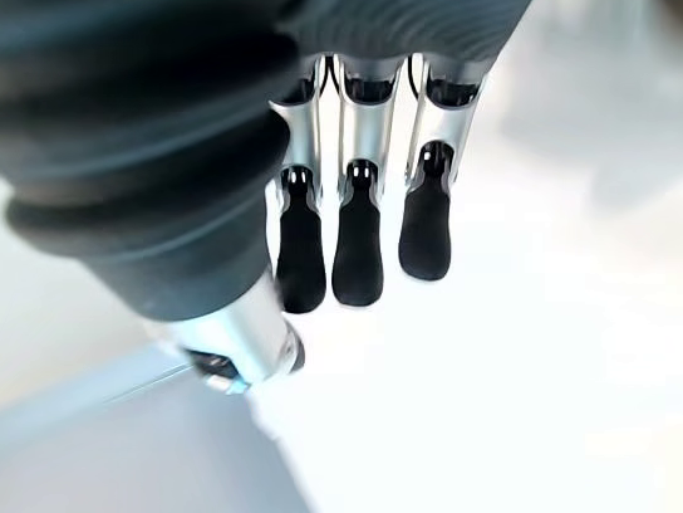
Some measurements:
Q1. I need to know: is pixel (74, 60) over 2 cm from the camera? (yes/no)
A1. Yes

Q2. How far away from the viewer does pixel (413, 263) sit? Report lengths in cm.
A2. 12.2 cm

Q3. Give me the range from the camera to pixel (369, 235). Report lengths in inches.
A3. 5.2 in

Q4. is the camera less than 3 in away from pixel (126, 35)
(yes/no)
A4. Yes

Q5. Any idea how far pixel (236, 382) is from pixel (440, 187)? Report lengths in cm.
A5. 8.8 cm

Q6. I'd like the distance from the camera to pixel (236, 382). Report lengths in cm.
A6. 10.5 cm

